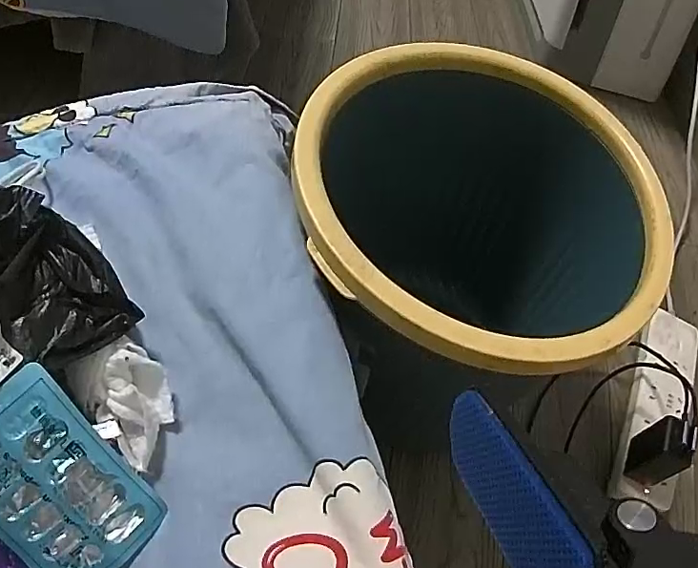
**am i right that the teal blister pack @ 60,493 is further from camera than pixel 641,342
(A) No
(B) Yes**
(A) No

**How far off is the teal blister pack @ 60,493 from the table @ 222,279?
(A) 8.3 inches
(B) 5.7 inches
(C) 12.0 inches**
(B) 5.7 inches

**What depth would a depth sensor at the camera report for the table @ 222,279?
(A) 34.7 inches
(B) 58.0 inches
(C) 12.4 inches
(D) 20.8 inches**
(C) 12.4 inches

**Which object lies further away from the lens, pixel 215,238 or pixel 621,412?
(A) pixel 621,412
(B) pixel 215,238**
(A) pixel 621,412

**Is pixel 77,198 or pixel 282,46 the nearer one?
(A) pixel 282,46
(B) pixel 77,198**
(B) pixel 77,198

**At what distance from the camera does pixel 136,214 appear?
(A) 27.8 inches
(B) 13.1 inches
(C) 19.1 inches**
(B) 13.1 inches

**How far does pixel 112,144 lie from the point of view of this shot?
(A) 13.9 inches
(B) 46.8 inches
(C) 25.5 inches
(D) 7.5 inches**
(A) 13.9 inches

